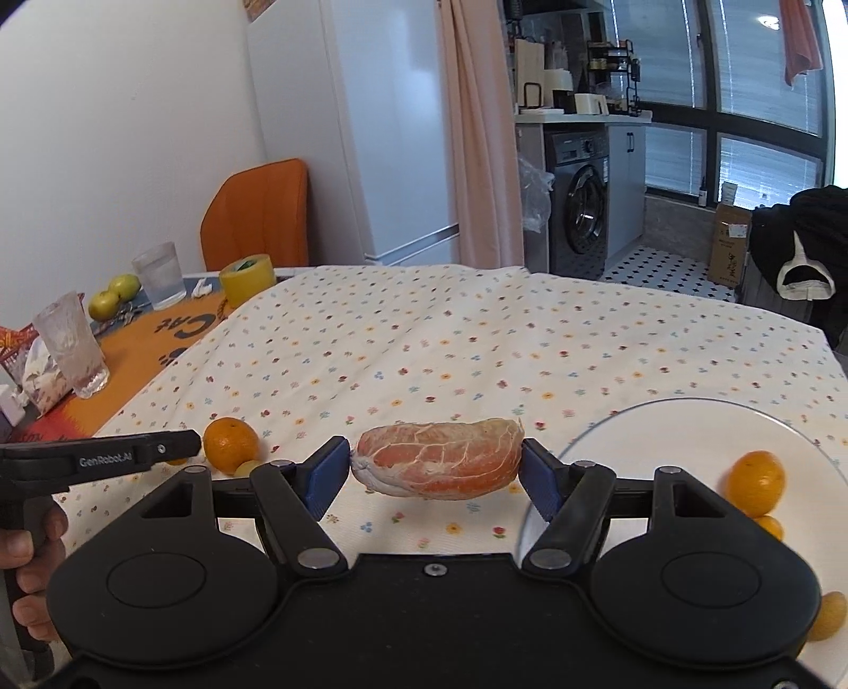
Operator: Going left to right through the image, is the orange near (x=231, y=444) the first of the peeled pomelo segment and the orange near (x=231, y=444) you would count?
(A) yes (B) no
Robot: A
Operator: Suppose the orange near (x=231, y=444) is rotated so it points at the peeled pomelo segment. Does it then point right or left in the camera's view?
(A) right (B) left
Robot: A
